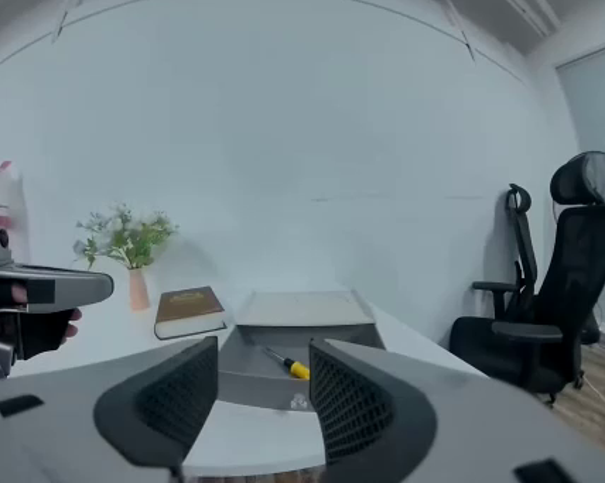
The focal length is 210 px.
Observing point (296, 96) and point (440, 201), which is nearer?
point (296, 96)

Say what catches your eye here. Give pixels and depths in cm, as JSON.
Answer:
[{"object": "container", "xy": [257, 359], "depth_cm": 33.7}, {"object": "screwdriver", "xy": [289, 367], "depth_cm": 30.8}]

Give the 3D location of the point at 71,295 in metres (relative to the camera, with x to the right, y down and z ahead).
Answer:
(-0.186, 0.047, 0.110)

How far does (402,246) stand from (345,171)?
399 mm

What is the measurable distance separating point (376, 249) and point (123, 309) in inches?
37.22

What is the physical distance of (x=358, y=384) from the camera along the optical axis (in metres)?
0.073

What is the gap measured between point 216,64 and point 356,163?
0.677 m

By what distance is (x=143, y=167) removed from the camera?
60.2 centimetres

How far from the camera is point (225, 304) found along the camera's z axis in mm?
606

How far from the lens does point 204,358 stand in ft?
0.297

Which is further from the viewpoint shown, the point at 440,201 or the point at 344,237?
the point at 440,201

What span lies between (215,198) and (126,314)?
18.73 inches

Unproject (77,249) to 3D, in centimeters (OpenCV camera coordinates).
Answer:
(-58.0, 2.2, 36.9)

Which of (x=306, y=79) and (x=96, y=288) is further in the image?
(x=306, y=79)

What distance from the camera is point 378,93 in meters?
0.828

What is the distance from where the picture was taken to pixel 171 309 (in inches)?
17.27

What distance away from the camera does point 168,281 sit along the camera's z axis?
2.152 feet

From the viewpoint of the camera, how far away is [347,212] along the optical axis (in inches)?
32.23
